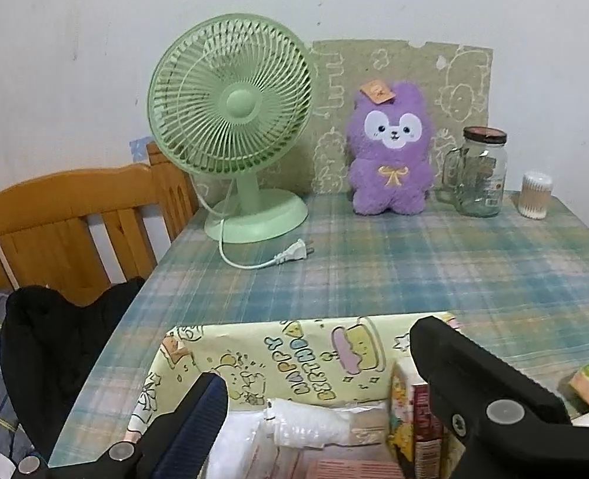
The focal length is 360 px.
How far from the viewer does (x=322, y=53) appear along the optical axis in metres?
0.565

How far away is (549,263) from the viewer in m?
0.407

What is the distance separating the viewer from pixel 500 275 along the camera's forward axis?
400 millimetres

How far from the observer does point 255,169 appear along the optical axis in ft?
1.633

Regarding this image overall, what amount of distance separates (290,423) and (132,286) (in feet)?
2.295

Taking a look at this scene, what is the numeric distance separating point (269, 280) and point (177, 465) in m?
0.378

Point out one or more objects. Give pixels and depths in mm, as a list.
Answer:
- small carton (416, 428): 179 mm
- yellow cartoon box (301, 369): 240 mm

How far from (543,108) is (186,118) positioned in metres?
0.621

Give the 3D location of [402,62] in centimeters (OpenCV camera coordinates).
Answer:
(17.2, -31.0, 55.3)

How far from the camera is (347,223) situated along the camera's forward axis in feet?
1.848

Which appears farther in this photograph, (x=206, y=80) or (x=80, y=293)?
(x=80, y=293)

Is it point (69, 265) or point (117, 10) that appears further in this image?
point (69, 265)

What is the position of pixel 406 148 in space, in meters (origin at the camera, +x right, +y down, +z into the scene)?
(0.169, -0.145, 0.533)

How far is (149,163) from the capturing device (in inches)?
26.32

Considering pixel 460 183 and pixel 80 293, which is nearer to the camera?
pixel 460 183

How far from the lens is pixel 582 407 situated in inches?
8.43

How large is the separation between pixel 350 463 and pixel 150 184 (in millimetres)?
626

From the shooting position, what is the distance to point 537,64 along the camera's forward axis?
50.5 cm
